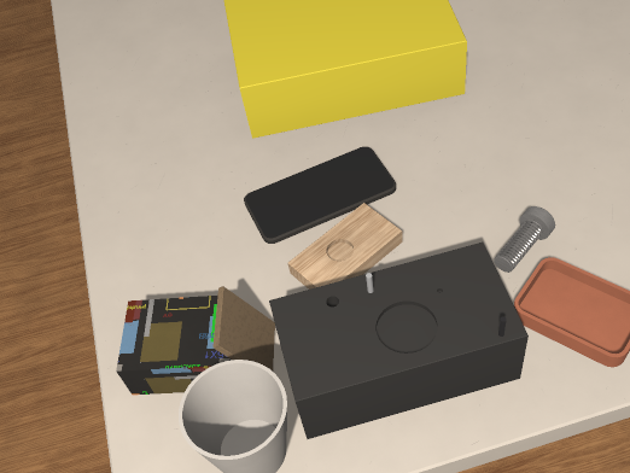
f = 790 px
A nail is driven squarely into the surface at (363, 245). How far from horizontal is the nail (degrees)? 90°.
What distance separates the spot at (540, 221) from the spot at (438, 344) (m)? 0.185 metres.
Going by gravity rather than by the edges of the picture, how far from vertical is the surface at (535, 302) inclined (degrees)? 90°.
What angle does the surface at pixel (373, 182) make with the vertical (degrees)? 90°.
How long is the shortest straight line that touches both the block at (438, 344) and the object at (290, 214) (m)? 0.111 metres.
